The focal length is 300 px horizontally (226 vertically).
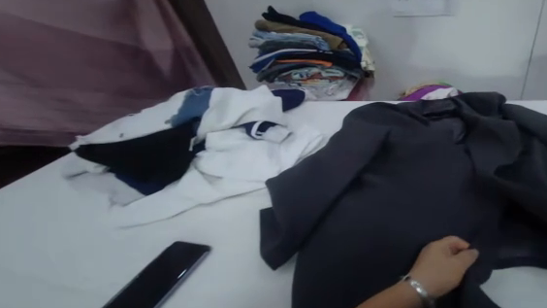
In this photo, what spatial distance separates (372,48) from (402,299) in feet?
4.67

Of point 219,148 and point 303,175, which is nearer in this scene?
point 303,175

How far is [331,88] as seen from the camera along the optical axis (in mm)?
1259

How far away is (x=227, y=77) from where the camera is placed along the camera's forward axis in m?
2.06

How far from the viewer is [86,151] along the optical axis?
3.181 feet

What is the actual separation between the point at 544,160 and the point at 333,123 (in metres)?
0.57

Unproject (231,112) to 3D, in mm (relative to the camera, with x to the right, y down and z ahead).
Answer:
(-89, -131, 789)

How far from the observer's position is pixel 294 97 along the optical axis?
1017 millimetres

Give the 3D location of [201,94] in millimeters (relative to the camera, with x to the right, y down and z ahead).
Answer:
(-170, -205, 888)

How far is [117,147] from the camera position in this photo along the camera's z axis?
901mm

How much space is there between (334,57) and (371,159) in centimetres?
81.2

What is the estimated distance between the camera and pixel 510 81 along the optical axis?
119.6cm

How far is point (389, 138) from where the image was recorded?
2.077 feet

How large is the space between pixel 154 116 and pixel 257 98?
10.66 inches

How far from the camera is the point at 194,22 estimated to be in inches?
76.05

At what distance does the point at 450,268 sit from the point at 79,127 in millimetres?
1754

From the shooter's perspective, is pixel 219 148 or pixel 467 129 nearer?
pixel 467 129

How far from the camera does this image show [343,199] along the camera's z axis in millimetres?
519

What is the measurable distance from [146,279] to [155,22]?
5.741 feet

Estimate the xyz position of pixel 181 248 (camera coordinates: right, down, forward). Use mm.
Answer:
(-139, 208, 625)
